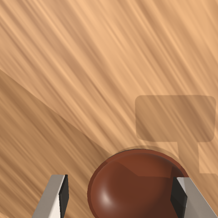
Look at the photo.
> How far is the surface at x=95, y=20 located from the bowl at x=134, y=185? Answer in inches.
5.8
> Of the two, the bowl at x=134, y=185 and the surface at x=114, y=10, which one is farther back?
bowl at x=134, y=185
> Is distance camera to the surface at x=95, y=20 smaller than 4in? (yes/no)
no
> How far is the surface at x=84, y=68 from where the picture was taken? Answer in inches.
5.6
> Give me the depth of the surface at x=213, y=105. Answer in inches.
5.9
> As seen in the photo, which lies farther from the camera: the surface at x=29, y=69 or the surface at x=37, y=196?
surface at x=37, y=196
